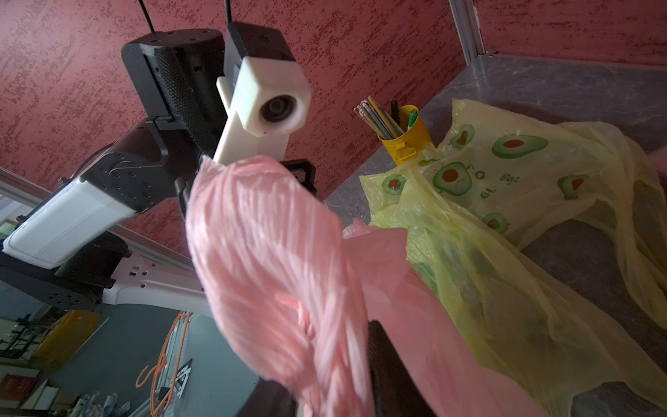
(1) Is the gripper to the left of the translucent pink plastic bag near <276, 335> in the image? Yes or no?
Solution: no
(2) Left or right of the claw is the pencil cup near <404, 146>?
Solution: right
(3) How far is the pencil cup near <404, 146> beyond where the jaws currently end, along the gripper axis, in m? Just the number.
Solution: 0.409
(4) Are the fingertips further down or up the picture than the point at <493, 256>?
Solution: down
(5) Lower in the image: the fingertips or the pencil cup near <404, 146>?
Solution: the fingertips
